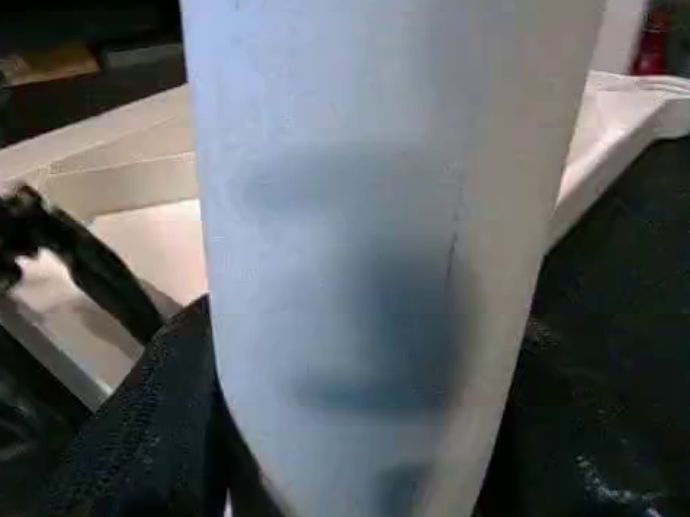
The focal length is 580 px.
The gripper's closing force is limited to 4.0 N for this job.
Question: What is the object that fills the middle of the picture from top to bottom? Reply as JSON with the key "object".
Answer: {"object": "smooth white tapered piece"}

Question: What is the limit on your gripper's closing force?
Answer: Closing force is limited to 4.0 N.

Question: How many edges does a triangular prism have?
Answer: Nine edges

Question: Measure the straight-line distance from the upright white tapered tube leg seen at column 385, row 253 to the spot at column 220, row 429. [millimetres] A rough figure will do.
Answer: 38 millimetres.

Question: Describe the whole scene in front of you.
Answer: A smooth, pale piece that narrows toward the bottom stands very close to the camera and blocks much of the view. Behind it are pale, flat-sided parts and a curved black object on the left, with dark material along the lower left and right. A bit of red shows in the upper right corner.

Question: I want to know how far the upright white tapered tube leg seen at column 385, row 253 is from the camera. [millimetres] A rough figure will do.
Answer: 60 millimetres.

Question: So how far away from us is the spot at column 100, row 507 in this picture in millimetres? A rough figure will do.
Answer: 58 millimetres.

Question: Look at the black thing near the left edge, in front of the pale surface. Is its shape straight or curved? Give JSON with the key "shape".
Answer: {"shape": "curved"}

